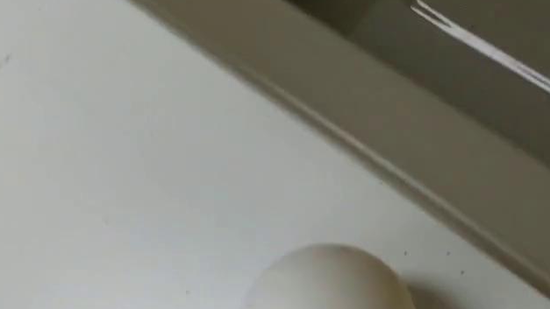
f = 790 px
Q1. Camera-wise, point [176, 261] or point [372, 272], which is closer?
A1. Point [372, 272]

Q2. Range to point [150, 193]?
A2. About 9.2 in

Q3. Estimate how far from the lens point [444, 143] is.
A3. About 4.3 in

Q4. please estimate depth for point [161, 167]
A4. About 9.3 in

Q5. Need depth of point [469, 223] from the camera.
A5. About 4.1 in

